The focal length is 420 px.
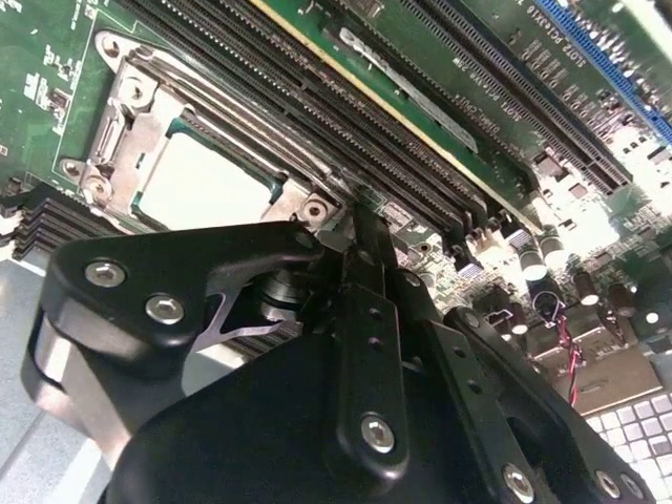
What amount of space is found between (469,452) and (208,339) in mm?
58

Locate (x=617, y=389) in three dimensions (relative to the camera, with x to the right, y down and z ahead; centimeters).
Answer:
(10.9, 5.3, 15.8)

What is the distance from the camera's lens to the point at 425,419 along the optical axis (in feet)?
0.25

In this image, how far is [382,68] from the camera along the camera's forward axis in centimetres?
10.5

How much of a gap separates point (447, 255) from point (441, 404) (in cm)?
7.5

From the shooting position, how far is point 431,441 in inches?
2.87

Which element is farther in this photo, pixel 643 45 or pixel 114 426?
pixel 643 45

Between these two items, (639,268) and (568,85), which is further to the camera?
(639,268)

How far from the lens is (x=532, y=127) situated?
0.13m

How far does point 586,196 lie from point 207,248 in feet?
0.41

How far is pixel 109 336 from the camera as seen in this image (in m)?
0.07

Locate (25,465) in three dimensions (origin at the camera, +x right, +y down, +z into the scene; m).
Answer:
(-0.116, 0.081, 0.155)

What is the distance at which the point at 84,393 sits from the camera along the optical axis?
0.07m

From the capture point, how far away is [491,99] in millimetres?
124

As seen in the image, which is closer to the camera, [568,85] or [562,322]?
[568,85]

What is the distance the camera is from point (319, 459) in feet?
0.20

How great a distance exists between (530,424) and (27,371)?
10.5 cm

